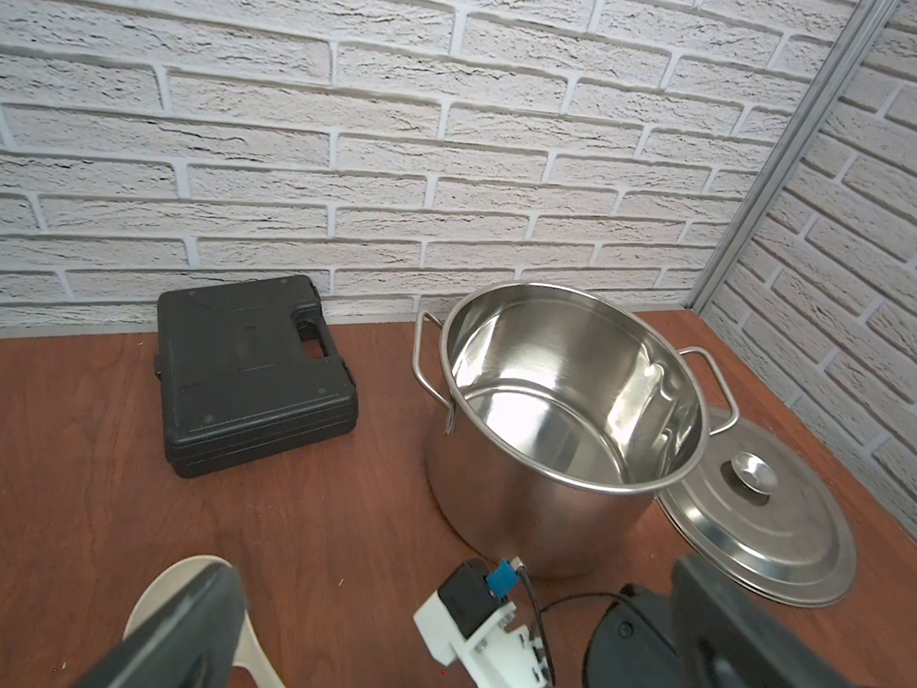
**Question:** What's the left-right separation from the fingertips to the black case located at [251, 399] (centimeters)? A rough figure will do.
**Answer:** left by 21cm

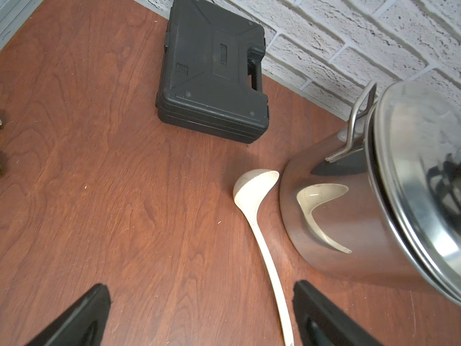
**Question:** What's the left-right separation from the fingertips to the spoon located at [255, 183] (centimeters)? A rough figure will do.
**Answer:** right by 8cm

